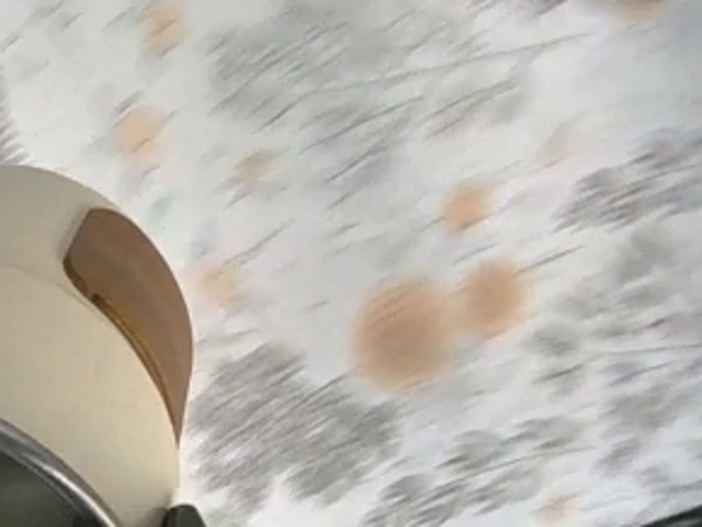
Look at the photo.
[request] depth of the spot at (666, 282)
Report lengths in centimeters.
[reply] 46.6
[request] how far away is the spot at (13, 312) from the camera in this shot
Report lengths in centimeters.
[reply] 12.7
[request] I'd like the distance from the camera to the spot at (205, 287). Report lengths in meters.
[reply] 0.355
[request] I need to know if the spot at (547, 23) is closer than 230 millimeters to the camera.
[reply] No.
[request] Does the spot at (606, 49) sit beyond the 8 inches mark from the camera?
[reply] Yes.
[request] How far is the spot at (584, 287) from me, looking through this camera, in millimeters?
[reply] 443
